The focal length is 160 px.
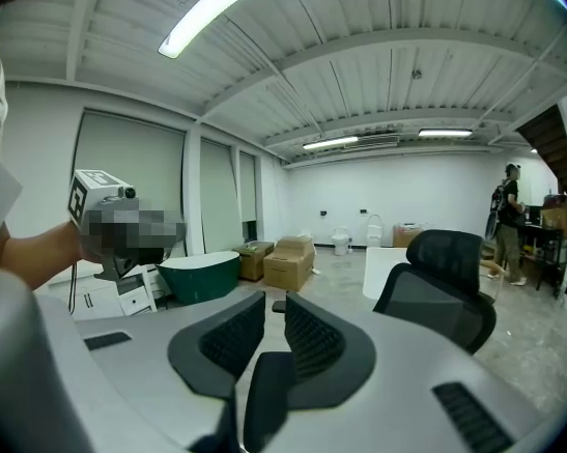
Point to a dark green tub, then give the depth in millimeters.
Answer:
(201, 276), 1659 millimeters

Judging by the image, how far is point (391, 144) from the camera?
2.94 m

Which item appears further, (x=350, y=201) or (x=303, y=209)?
(x=303, y=209)

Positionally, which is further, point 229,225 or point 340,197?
point 340,197

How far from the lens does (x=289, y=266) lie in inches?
87.64

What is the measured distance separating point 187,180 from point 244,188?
1.45 metres

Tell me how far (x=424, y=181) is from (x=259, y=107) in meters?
4.17

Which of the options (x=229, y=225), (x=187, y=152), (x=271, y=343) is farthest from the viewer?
(x=229, y=225)

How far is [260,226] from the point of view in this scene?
3837 millimetres

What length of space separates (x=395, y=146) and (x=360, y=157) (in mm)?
961

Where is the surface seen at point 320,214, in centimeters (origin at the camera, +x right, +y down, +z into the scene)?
(110.3, -36.2, 455.3)

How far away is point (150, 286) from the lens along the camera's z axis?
161.8 centimetres

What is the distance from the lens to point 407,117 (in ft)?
6.42

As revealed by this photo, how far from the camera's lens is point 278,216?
4348 millimetres

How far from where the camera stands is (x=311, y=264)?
274.3 cm

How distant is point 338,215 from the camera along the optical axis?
431.6cm

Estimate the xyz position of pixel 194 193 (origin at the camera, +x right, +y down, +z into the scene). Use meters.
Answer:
(-1.392, -0.507, 2.213)

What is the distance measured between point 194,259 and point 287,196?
337.4 cm
